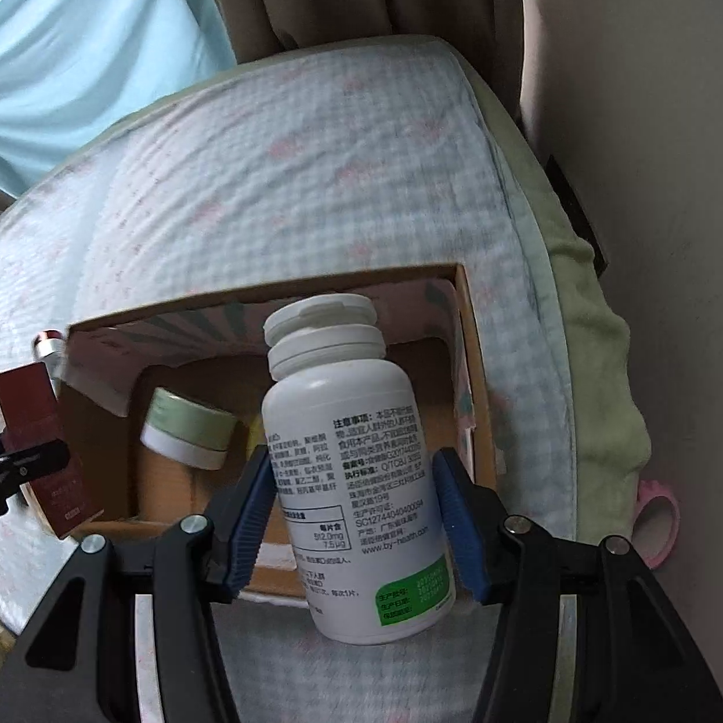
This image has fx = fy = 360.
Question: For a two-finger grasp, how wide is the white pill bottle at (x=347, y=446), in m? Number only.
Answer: 0.046

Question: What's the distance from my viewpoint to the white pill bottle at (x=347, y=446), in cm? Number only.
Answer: 9.1

